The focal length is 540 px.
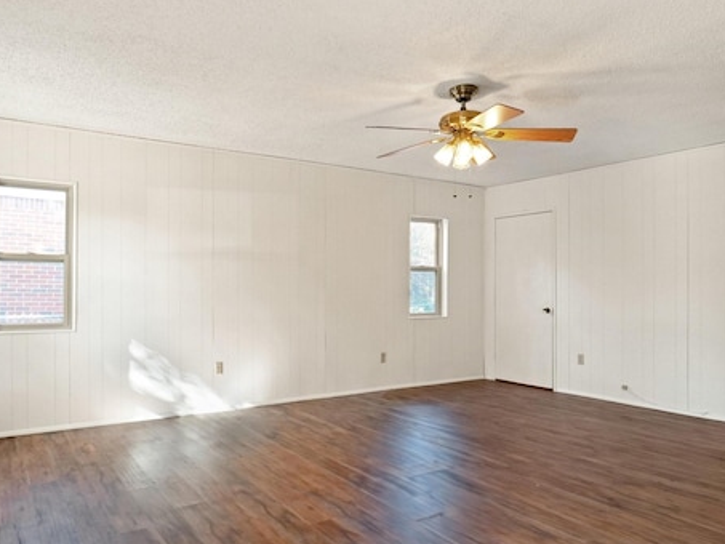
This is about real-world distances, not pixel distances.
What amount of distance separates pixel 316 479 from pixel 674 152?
4.60 m

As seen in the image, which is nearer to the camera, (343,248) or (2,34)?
(2,34)

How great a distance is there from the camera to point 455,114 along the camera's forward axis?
3450 millimetres

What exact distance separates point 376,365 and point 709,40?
14.1 ft

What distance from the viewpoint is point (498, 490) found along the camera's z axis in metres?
3.19

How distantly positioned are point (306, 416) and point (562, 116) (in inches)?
130

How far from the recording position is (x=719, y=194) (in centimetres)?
515

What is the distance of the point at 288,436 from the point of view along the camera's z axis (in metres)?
4.24

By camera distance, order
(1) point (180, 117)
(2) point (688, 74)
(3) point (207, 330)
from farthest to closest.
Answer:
1. (3) point (207, 330)
2. (1) point (180, 117)
3. (2) point (688, 74)

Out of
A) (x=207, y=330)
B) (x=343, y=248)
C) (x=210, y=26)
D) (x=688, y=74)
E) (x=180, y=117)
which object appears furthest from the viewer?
(x=343, y=248)

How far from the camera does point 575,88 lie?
11.9 feet

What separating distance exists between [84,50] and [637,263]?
5.32 metres

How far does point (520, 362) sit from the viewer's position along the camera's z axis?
6783mm

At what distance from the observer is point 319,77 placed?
11.0 feet

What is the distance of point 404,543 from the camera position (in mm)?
2500

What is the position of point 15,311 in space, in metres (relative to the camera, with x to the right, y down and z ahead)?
(-2.84, 0.32, 4.19)

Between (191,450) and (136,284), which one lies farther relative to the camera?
(136,284)

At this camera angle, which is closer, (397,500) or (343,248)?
(397,500)

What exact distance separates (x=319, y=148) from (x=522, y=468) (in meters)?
3.25

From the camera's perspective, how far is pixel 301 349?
5605mm

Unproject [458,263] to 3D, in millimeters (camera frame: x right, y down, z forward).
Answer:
(1204, -110, 6933)

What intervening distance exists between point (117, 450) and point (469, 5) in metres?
3.61

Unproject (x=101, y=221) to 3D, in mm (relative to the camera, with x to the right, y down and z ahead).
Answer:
(-2259, -434, 4489)
